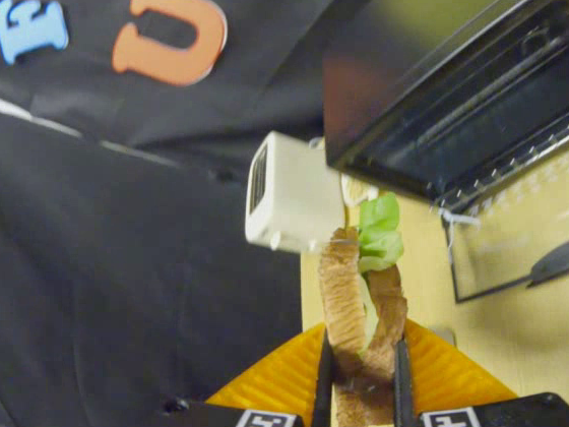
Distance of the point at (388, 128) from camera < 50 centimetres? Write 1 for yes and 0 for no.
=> 1
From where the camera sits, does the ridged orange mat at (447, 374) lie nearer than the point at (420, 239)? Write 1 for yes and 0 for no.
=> 1
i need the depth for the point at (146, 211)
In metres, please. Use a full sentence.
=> The point at (146, 211) appears at a camera distance of 0.975 metres.
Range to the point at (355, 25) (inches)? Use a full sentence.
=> The camera is separated from the point at (355, 25) by 14.2 inches.
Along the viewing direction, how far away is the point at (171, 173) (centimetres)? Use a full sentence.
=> The point at (171, 173) lies at roughly 105.9 centimetres from the camera.
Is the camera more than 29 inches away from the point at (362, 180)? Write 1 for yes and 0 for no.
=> 0
